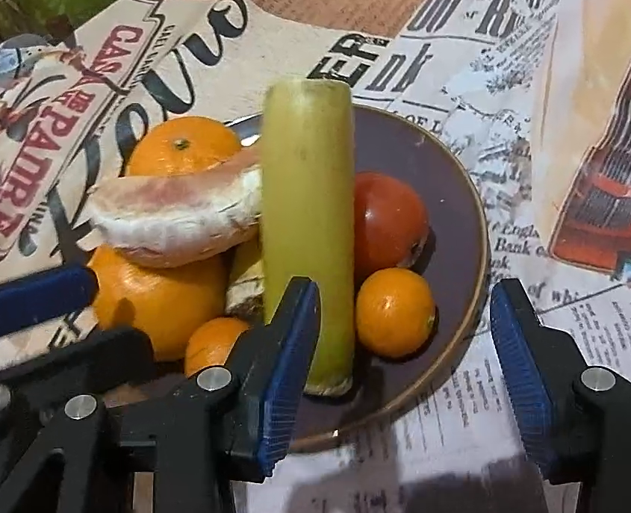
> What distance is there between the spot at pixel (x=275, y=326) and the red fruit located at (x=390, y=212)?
0.094 m
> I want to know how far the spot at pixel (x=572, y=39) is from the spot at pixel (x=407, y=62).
Approximately 0.118 m.
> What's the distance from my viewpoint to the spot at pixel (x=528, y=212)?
Depth: 0.206 m.
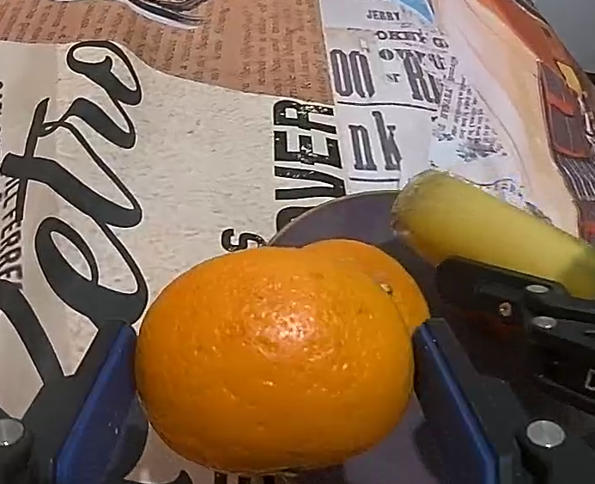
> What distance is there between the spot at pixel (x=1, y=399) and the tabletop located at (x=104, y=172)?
0.127 m
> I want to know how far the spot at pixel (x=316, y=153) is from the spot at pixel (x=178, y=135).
Approximately 0.083 m.
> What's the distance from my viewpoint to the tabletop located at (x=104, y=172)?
Depth: 0.253 m.
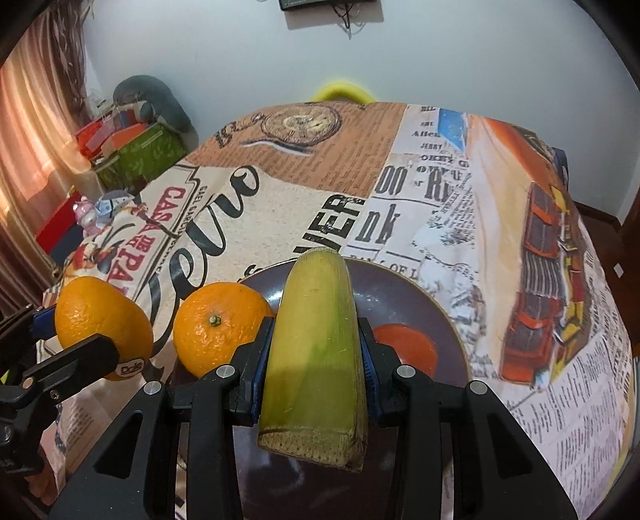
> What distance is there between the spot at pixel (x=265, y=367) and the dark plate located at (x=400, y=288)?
0.115 m
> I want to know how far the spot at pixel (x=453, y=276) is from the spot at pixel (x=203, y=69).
Approximately 1.419 m.
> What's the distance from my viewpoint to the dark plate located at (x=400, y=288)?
Depth: 0.165 m.
